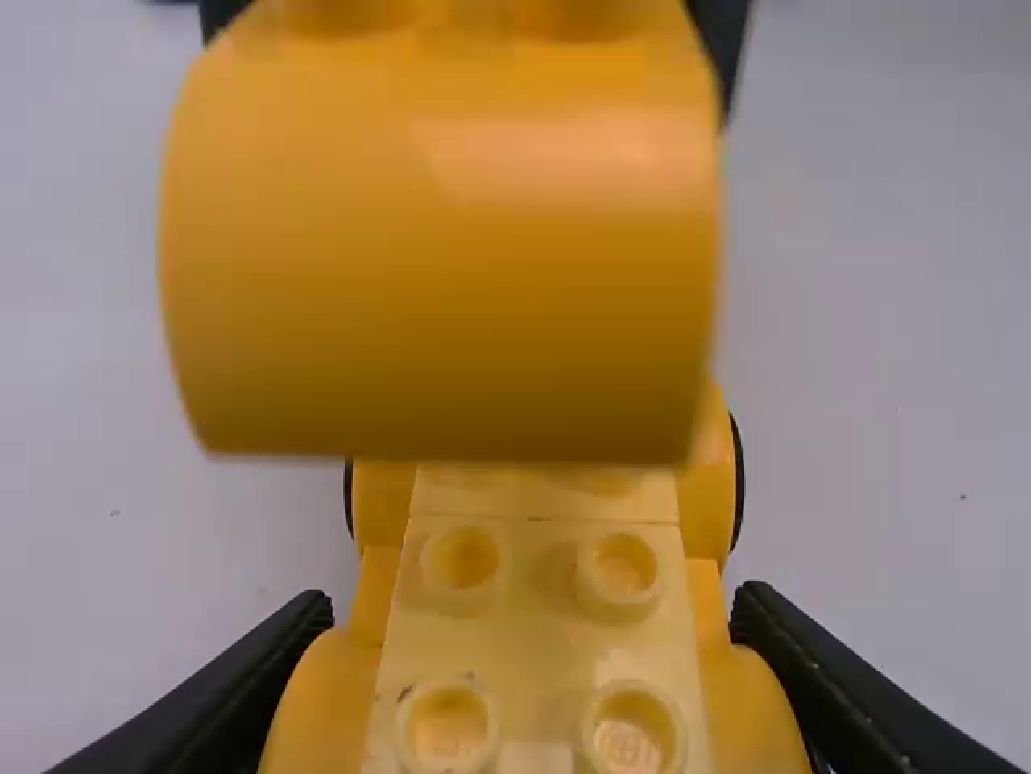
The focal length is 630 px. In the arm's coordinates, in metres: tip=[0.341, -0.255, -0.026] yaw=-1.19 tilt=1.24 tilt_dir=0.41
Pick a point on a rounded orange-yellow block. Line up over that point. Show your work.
Rounded orange-yellow block: pixel (442, 291)
Spot straight below the gripper: (532, 621)
Error right in the image ≈ 0.000 m
Error up in the image ≈ -0.012 m (measured parallel to the ground, though from here the point appears above the landing spot)
Image right, in the arm's axes = (cos(yaw), sin(yaw)) = (cos(-1.19), sin(-1.19)) = (0.372, -0.928)
Image up, in the arm's axes = (-sin(yaw), cos(yaw)) = (0.928, 0.372)
Move = error right · image right + error up · image up = 0.000 · (0.372, -0.928) + (-0.012) · (0.928, 0.372) = (-0.011, -0.004) m
Goal = tip + move = (0.341, -0.255) + (-0.011, -0.004) = (0.330, -0.259) m
Length of the move = √((-0.011)² + (-0.004)²) = 0.012 m
Lined up already (within 0.02 m)? 0.012 < 0.02, so yes
